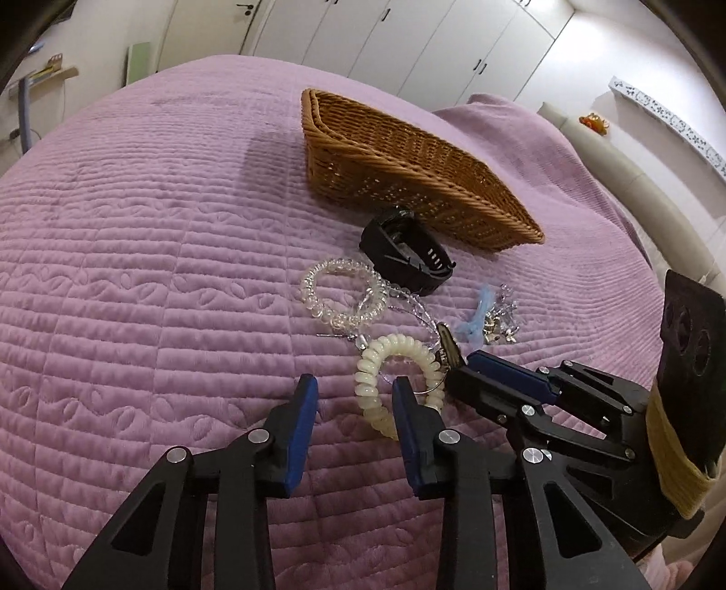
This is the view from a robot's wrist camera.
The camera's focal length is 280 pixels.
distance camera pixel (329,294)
about 16.5 centimetres
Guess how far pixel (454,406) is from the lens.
about 15.3 centimetres
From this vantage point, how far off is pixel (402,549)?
about 9.3 centimetres
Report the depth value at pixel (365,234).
about 19.2 centimetres
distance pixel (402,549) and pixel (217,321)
about 14.1 centimetres
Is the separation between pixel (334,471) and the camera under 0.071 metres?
no
